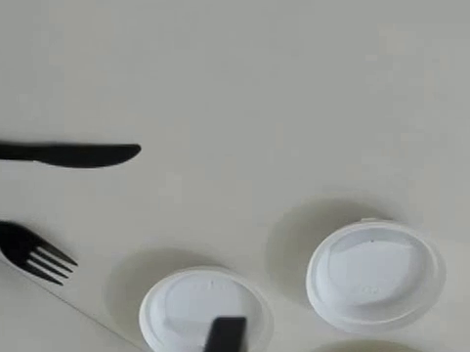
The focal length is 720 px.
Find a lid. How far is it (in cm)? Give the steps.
Position in the image: (374, 267)
Opposite edges: (307, 277), (445, 277)
Span in pixels = 445 - 307 = 138 px
Physical span ~ 9.3 cm
Distance = focal length * physical span / span in pixels = 720 * 9.3 / 138 = 48.5 cm
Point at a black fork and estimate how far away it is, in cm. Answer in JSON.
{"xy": [31, 254], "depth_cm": 46.7}
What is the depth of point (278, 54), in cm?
40.1
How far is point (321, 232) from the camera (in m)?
0.47
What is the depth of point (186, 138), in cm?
43.1
